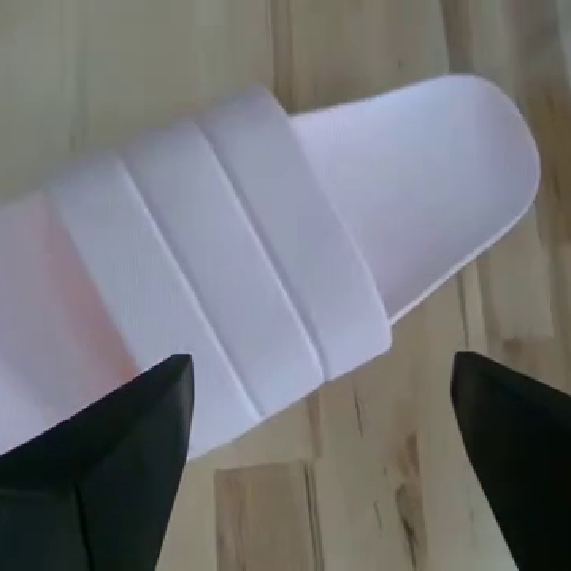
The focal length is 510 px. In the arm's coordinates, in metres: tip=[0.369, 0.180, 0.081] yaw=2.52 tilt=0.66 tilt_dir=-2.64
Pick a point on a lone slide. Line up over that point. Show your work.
Lone slide: at (224, 238)
Spot straight below the gripper: (268, 383)
Error right in the picture ≈ -0.017 m
Error up in the picture ≈ 0.038 m
Picture right, in the arm's axes = (cos(yaw), sin(yaw)) = (cos(2.52), sin(2.52)) = (-0.813, 0.582)
Picture up, in the arm's axes = (-sin(yaw), cos(yaw)) = (-0.582, -0.813)
Move = error right × picture right + error up × picture up = -0.017 × (-0.813, 0.582) + 0.038 × (-0.582, -0.813) = (-0.008, -0.041) m
Goal = tip + move = (0.369, 0.180) + (-0.008, -0.041) = (0.361, 0.139) m
Length of the move = √((-0.008)² + (-0.041)²) = 0.042 m
Lined up already (within 0.02 m)? 0.042 ≥ 0.02, so no
